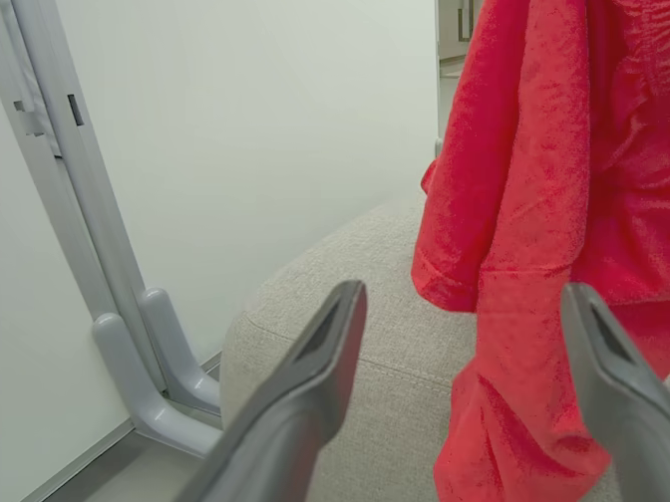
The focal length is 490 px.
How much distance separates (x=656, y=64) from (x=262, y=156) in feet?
2.50

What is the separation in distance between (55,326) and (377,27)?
82.8 centimetres

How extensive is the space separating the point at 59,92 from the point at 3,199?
0.434 ft

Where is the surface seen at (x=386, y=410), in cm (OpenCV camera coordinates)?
(3.8, 12.0, 36.1)

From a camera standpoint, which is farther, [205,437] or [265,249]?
[265,249]

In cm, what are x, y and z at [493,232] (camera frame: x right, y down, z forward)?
(7.1, -0.9, 21.4)

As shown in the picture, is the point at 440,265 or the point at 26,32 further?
the point at 26,32

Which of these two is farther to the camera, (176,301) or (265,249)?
(265,249)

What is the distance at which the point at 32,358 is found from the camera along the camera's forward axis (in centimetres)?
62.8

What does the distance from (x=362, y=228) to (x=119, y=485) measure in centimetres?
50.6

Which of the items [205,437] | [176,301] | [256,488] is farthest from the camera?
[176,301]

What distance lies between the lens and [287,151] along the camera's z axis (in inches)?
36.08

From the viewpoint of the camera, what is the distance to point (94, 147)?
0.66 meters

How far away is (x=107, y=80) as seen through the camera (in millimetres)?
656

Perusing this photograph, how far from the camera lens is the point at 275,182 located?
2.962 feet

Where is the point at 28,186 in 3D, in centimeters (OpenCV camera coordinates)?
(-32.5, -6.9, 60.6)

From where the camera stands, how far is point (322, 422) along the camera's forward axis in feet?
0.28

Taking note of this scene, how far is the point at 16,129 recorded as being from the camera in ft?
1.94

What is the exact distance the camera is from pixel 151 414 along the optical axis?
2.395 feet

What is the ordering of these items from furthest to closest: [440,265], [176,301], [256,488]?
[176,301], [440,265], [256,488]

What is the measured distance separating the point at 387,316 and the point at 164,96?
48.3 centimetres

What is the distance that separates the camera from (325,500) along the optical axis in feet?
1.39

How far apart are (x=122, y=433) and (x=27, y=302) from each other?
230 mm
